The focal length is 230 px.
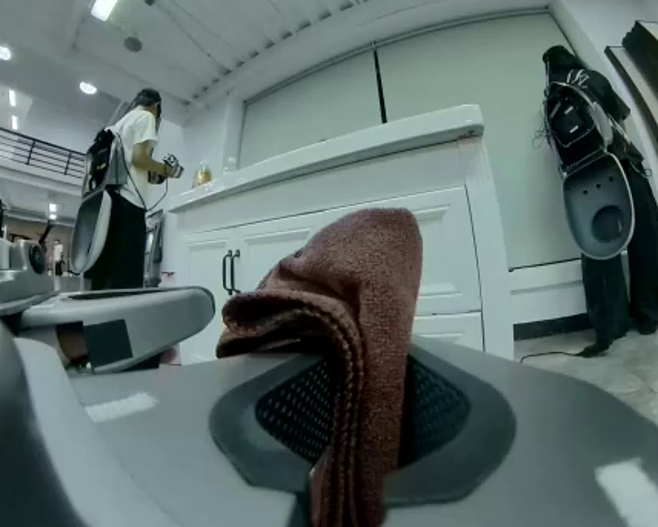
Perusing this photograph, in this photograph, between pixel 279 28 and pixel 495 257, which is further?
pixel 279 28

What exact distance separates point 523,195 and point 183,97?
4.348 m

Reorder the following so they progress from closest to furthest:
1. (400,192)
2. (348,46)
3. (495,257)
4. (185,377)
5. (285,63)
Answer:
(185,377) → (495,257) → (400,192) → (348,46) → (285,63)

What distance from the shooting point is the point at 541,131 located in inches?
36.94

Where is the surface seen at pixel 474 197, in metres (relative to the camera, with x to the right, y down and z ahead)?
(0.247, -0.108, 0.334)

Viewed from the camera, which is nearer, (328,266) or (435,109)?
(328,266)

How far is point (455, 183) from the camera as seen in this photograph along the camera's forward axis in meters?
0.350

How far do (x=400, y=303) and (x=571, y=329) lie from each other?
151.0 cm

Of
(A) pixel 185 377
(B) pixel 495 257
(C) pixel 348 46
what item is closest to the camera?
(A) pixel 185 377

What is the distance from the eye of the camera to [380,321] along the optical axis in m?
0.083

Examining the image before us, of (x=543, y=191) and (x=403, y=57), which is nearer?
(x=543, y=191)

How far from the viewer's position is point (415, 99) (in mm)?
1423

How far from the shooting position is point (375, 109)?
1.611 meters

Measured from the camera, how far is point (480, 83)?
1.133 meters

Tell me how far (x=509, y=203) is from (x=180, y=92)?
4.259m

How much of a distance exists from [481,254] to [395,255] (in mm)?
336

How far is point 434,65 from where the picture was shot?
1311 mm

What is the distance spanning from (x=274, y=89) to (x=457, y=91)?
2.085m

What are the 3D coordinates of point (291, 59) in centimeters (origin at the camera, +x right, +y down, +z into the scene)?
(-49.9, -209.2, 189.1)

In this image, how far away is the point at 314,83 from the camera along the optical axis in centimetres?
196.3

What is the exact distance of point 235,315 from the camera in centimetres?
9.6

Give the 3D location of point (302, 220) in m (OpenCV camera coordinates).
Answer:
(-0.062, -0.096, 0.522)

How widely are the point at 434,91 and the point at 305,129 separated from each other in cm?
123.6
